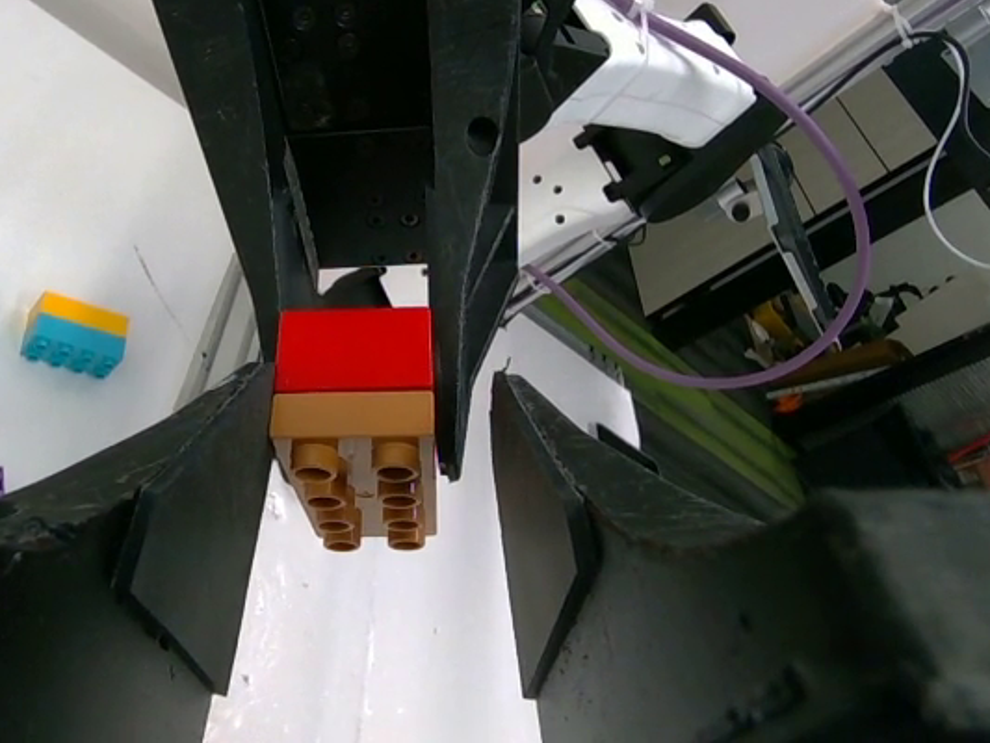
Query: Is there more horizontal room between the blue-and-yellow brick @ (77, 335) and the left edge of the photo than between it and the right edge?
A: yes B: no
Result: B
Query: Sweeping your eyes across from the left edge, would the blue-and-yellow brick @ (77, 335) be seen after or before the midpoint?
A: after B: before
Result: B
